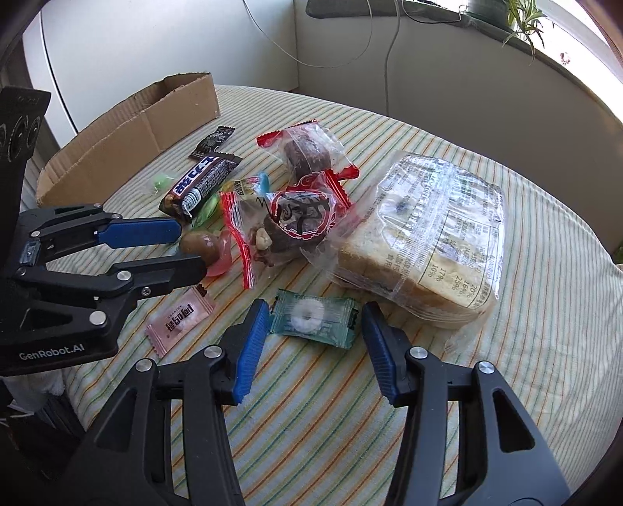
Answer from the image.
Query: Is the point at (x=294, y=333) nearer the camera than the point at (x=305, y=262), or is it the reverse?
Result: the point at (x=294, y=333)
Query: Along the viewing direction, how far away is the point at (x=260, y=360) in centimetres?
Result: roughly 11.0cm
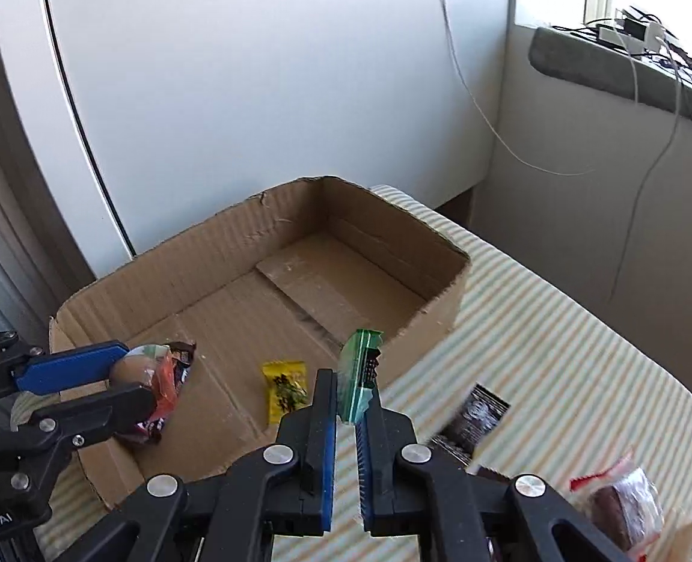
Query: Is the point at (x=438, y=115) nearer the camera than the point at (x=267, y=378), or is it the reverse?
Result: the point at (x=267, y=378)
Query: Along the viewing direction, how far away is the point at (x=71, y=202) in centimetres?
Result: roughly 22.5cm
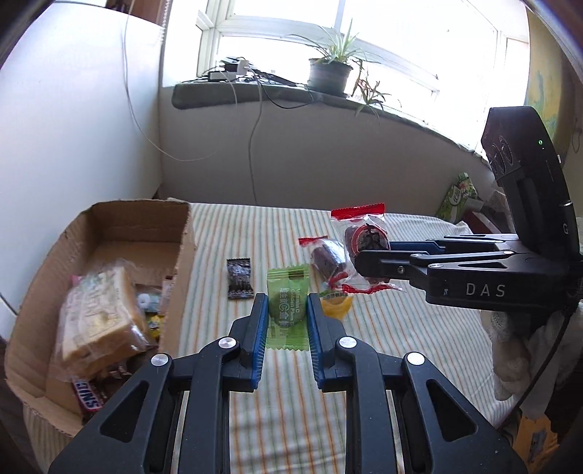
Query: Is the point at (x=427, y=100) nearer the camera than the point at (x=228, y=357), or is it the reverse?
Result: the point at (x=228, y=357)
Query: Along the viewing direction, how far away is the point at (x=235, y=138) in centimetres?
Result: roughly 59.6cm
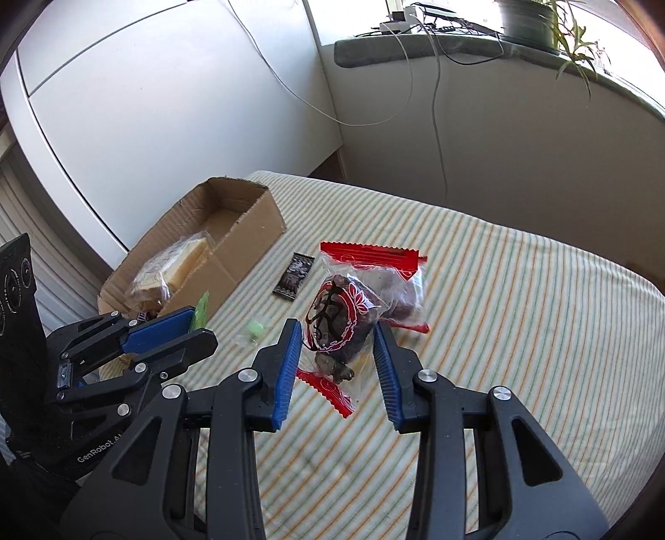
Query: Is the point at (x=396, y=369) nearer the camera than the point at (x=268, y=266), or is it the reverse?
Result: the point at (x=396, y=369)
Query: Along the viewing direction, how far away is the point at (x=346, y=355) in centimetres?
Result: roughly 10.9cm
